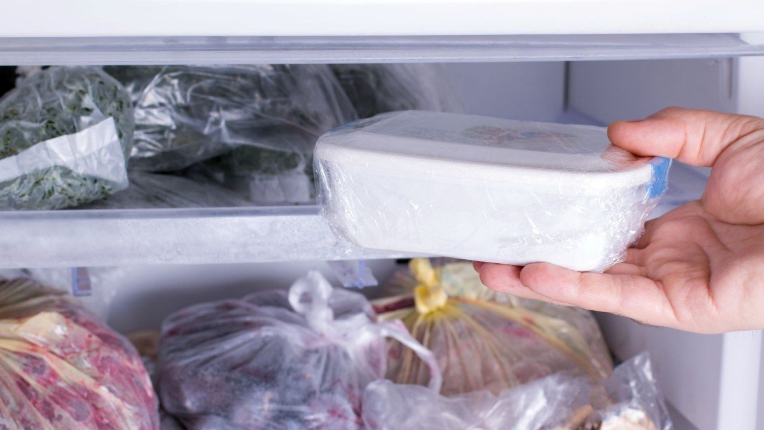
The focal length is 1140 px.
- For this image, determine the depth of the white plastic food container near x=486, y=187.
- 0.537 m
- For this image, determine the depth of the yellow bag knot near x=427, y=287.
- 0.851 m
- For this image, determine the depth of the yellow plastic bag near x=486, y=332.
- 0.826 m
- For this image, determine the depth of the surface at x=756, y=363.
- 0.696 m
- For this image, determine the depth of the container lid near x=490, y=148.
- 0.552 m
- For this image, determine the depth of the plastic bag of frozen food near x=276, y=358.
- 0.762 m
